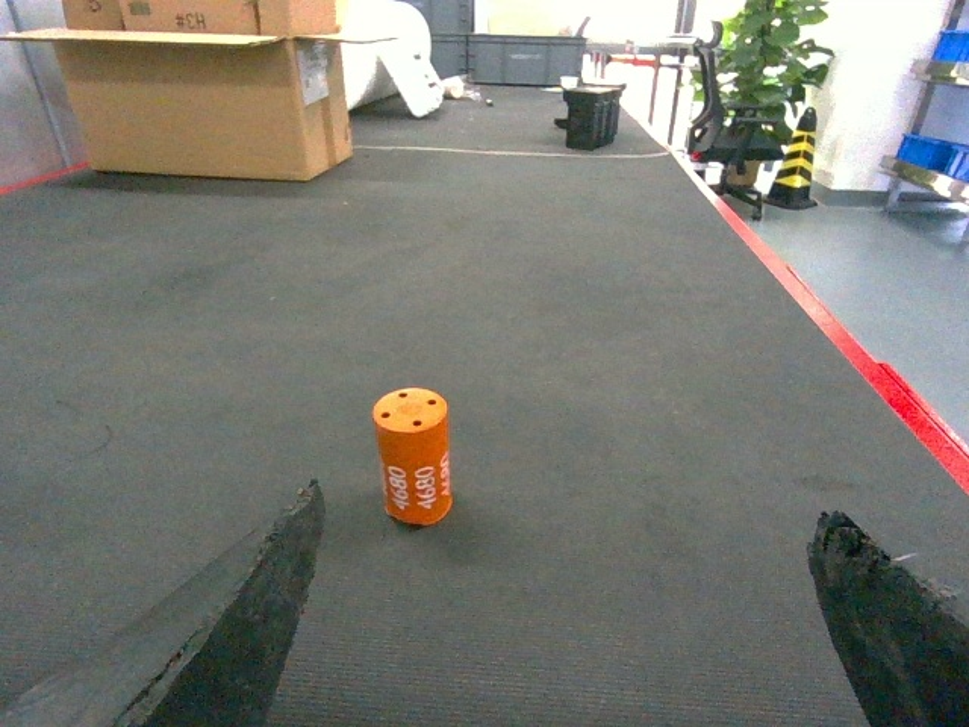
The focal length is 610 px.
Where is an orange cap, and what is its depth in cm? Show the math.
Pixel: (409, 415)
Edge pixels: (409, 388), (415, 522)
Size in the image = sqrt((415 - 409)**2 + (522 - 388)**2) = 134 px
True size ~ 8.6 cm
Distance from the camera = focal length * true size / size in the image = 610 * 8.6 / 134 = 39.1 cm
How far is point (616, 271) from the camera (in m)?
0.81
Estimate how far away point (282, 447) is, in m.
0.46
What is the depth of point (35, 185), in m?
1.12
